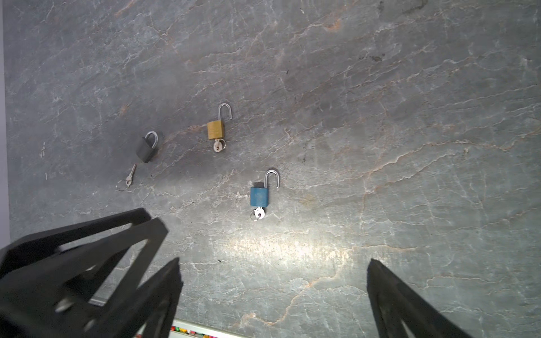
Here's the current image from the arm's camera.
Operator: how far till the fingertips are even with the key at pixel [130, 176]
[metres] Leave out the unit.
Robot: 0.239
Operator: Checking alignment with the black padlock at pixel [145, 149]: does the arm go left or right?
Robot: left
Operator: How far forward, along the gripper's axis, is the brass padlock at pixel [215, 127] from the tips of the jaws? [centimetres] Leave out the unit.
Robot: 21.3
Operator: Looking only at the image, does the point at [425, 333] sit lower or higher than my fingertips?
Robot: lower
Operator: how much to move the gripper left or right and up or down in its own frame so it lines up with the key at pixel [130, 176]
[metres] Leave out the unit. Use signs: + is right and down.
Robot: -0.257, 0.090
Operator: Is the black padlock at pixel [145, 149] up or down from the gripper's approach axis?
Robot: down
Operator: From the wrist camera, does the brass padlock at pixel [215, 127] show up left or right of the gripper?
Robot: left
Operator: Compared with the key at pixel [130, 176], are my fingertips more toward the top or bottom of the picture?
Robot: bottom
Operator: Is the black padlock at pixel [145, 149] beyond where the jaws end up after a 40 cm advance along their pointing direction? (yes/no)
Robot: no
